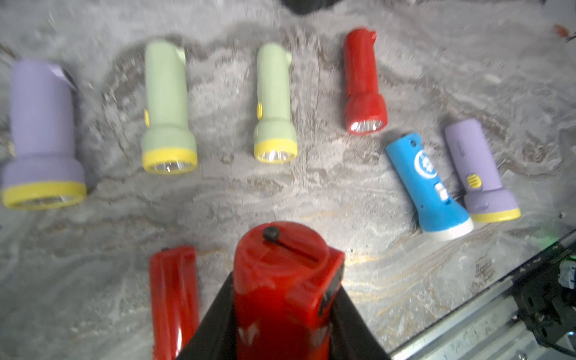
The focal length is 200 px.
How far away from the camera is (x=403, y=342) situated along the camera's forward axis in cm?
22.8

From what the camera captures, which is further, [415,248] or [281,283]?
[415,248]

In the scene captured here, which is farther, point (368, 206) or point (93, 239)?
point (368, 206)

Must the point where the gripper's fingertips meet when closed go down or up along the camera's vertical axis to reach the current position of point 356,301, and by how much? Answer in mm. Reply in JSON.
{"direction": "down", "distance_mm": 87}

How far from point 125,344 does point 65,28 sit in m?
0.311

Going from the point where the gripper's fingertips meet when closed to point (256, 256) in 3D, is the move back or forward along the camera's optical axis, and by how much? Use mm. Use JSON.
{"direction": "back", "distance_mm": 26}

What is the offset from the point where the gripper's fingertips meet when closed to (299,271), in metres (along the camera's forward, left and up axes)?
(-0.031, -0.005, 0.020)

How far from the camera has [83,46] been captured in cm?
21.9

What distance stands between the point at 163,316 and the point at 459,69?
0.479m

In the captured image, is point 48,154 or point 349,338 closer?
point 349,338

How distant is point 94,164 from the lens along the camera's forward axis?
0.202 m

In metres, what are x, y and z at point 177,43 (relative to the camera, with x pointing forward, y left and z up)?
(0.239, 0.126, 0.141)

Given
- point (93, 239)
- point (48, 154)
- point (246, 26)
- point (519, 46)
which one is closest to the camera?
point (48, 154)

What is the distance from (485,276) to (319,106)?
0.982 feet

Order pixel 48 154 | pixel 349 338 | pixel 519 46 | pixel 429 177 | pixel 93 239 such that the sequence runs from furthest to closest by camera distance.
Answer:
pixel 519 46, pixel 429 177, pixel 93 239, pixel 48 154, pixel 349 338

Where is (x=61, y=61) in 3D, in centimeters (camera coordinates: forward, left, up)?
(21.3, 23.6, 10.8)

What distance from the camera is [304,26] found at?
0.275m

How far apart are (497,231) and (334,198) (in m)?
0.241

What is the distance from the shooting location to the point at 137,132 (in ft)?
0.705

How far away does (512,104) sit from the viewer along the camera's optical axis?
0.323 meters

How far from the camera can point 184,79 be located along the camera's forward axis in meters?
0.211

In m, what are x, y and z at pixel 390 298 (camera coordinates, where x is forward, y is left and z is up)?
(0.234, -0.124, -0.139)

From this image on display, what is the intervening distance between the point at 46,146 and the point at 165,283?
147 mm

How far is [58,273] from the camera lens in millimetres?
184

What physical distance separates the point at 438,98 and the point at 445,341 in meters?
0.296

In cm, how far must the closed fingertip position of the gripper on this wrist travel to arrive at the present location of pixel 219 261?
13.7

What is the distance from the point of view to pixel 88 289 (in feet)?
0.609
